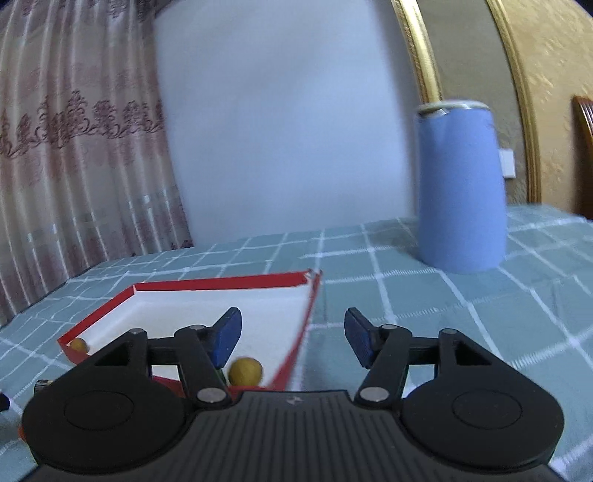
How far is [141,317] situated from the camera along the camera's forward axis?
1.203 ft

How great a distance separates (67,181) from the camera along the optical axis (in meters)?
0.870

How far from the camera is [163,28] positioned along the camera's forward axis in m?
1.066

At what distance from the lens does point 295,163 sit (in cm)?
108.3

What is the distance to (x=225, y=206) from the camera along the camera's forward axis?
1.284m

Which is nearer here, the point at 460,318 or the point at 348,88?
the point at 460,318

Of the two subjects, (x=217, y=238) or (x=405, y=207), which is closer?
(x=405, y=207)

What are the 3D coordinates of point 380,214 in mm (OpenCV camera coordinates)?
(334, -123, 1023)

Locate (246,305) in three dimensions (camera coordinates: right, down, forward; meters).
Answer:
(-0.061, 0.077, 0.352)

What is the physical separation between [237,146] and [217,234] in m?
0.455

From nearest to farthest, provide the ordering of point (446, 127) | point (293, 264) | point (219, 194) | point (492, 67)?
point (446, 127) → point (293, 264) → point (492, 67) → point (219, 194)

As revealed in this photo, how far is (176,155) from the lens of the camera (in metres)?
1.301

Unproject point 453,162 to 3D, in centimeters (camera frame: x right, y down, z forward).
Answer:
(20.2, -10.6, 29.8)

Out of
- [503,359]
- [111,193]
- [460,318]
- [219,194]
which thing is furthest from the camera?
[219,194]

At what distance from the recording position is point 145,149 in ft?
3.993

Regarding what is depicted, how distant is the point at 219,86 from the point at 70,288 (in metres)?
1.022

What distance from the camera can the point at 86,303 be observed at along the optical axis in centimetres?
44.9

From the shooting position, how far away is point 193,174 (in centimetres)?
129.8

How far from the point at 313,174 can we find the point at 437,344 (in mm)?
1040

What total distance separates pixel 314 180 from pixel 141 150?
88.8 centimetres

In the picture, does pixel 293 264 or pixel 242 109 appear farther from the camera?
pixel 242 109

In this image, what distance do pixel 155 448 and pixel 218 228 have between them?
4.456ft

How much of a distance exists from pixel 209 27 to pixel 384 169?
1.070 metres
